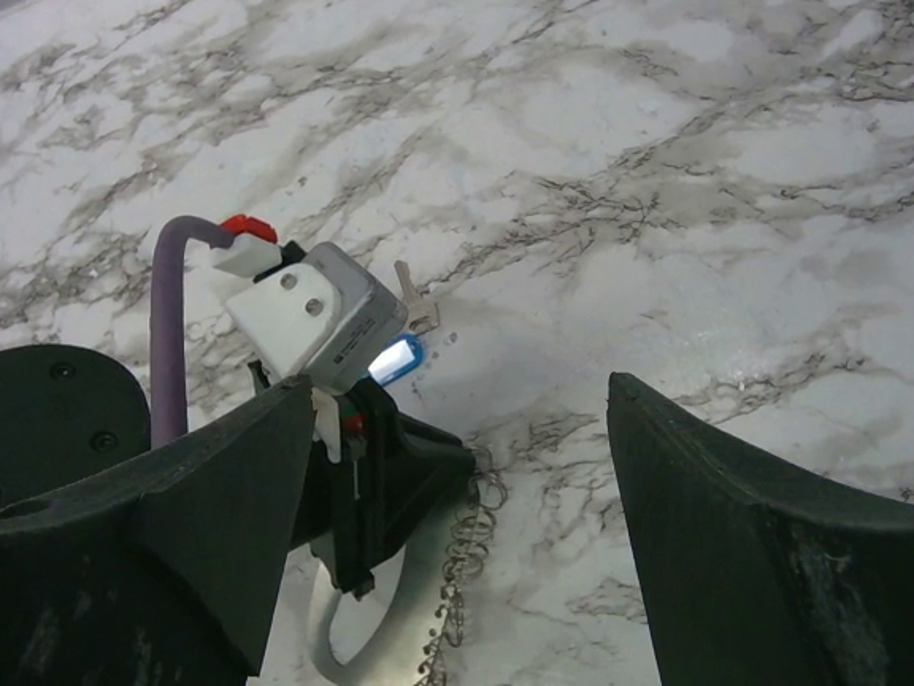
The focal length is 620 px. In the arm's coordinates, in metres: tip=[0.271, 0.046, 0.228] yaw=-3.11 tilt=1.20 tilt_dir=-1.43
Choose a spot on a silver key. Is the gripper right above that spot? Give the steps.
Silver key: at (424, 319)
Where the gripper would land: (583, 458)
Gap right in the picture ≈ -0.093 m
Gap up in the picture ≈ 0.088 m
Picture right, in the arm's axes = (cos(yaw), sin(yaw)) = (cos(-3.11), sin(-3.11)) = (-1.000, -0.032)
Picture up, in the arm's axes = (-sin(yaw), cos(yaw)) = (0.032, -1.000)
Move = gap right × picture right + gap up × picture up = -0.093 × (-1.000, -0.032) + 0.088 × (0.032, -1.000) = (0.096, -0.085) m
New position = tip + move = (0.271, 0.046) + (0.096, -0.085) = (0.367, -0.039) m
Distance to move = √(0.096² + (-0.085)²) = 0.128 m
Lined up (within 0.02 m)? 0.128 ≥ 0.02, so no
